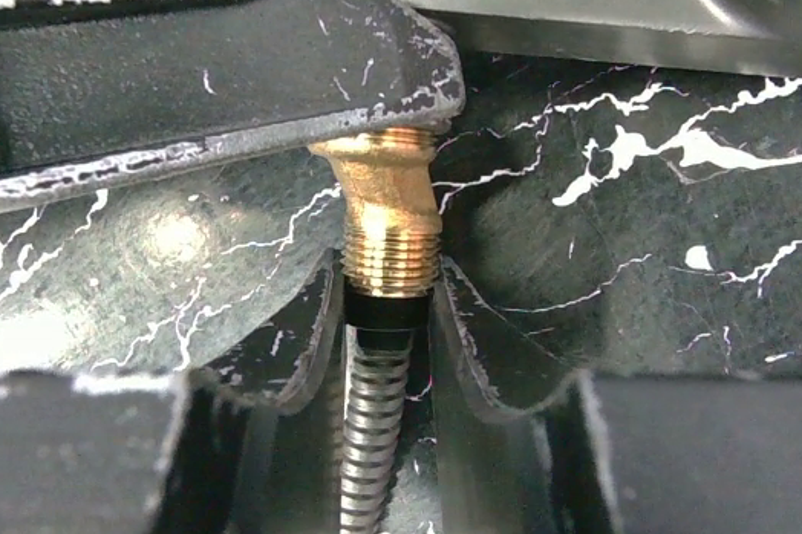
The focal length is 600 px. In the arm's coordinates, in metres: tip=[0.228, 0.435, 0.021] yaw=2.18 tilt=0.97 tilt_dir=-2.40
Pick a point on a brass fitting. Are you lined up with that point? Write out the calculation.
Brass fitting: pixel (392, 224)
Where the gripper would land, going straight down: (393, 263)
Gap right in the picture ≈ 0.006 m
Gap up in the picture ≈ 0.009 m
Picture right, in the arm's axes = (cos(yaw), sin(yaw)) = (cos(2.18), sin(2.18)) = (-0.572, 0.820)
Picture up, in the arm's axes = (-sin(yaw), cos(yaw)) = (-0.820, -0.572)
Move = gap right × picture right + gap up × picture up = 0.006 × (-0.572, 0.820) + 0.009 × (-0.820, -0.572) = (-0.011, 0.000) m
New position = tip + move = (0.228, 0.435) + (-0.011, 0.000) = (0.217, 0.435) m
Distance to move = √((-0.011)² + 0.000²) = 0.011 m
Lined up (within 0.02 m)? 0.011 < 0.02, so yes
